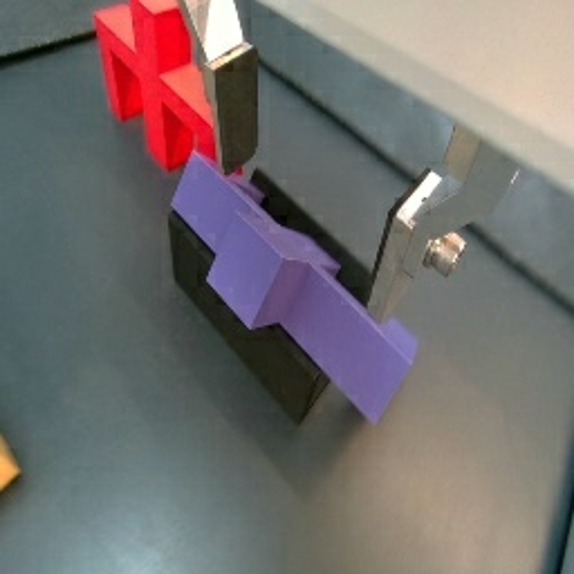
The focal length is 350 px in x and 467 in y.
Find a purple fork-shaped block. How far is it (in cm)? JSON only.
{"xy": [270, 274], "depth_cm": 15.9}
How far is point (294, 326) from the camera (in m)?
0.19
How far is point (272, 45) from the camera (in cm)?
41.9
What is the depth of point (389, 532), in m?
0.20
